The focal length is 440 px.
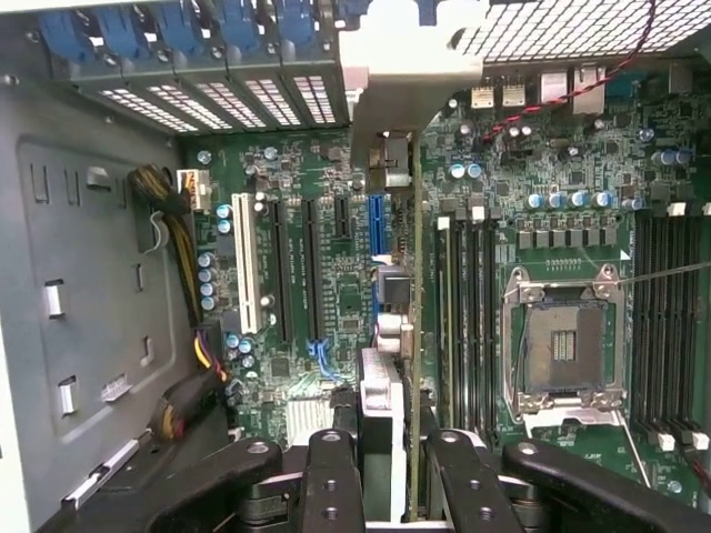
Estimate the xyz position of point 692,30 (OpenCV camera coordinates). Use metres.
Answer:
(0.156, -0.111, 0.199)

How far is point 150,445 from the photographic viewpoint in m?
0.21

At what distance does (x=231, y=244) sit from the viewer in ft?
0.89

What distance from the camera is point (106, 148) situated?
0.653ft

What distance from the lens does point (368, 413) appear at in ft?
0.39

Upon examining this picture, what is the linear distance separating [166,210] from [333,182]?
0.334 ft

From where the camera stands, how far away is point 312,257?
0.893 feet

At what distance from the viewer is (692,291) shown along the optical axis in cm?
26.9

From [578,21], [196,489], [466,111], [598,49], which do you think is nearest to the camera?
[196,489]

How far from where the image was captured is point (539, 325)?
276mm

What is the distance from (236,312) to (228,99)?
13.2 cm

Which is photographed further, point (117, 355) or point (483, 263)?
point (483, 263)

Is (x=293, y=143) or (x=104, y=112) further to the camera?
(x=293, y=143)

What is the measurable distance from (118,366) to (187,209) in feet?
0.28

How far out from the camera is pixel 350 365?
0.931 feet

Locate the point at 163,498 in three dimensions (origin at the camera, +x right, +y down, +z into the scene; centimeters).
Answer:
(-3.6, 4.2, 8.1)

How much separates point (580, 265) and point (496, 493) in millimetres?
228

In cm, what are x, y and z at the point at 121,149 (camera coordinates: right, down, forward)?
(-11.3, -6.0, 21.1)

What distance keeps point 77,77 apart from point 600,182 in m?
0.28

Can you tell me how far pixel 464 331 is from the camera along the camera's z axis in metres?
0.28

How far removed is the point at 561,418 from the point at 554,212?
128mm

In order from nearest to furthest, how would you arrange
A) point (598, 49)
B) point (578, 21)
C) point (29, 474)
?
point (29, 474), point (578, 21), point (598, 49)

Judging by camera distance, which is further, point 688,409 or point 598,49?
point 688,409
